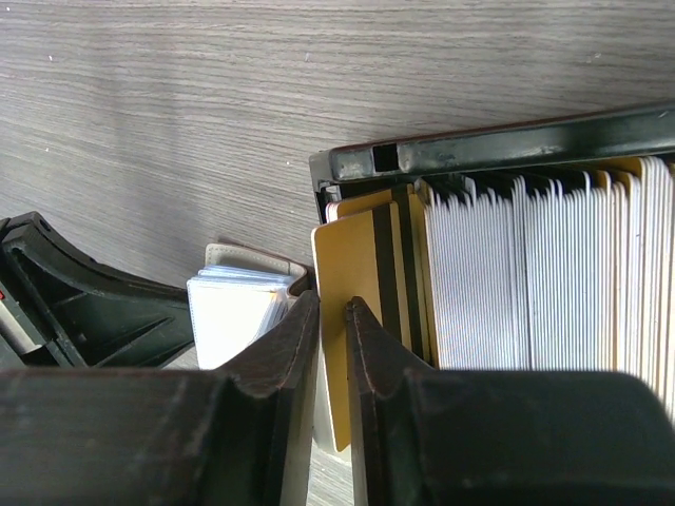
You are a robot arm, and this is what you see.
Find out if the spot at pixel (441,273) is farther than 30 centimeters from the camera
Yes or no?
no
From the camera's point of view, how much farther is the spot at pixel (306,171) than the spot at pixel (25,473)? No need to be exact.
about 18 centimeters
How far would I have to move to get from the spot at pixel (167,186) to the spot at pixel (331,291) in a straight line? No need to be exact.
about 19 centimeters
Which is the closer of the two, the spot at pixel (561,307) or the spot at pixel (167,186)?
the spot at pixel (561,307)
